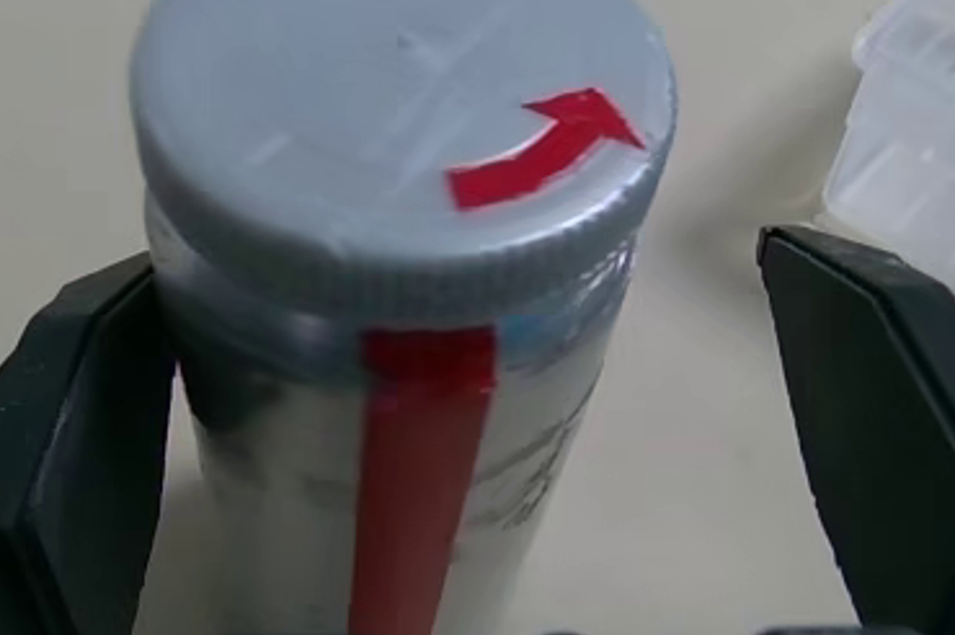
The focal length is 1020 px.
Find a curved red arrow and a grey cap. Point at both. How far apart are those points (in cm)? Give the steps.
Curved red arrow: at (584, 114), depth ≈ 8.2 cm
Grey cap: at (336, 70), depth ≈ 8.5 cm
Gap across the image ≈ 2.1 cm
Depth gap = 8.5 - 8.2 = 0.3 cm
Straight-line distance = √(gap across the image² + depth gap²) = √(2.1² + 0.3²) = 2.1 cm
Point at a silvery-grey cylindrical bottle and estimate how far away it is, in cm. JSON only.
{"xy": [406, 109], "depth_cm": 8.2}
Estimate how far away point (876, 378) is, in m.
0.094
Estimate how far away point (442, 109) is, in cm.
8.2
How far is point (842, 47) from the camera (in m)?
0.275
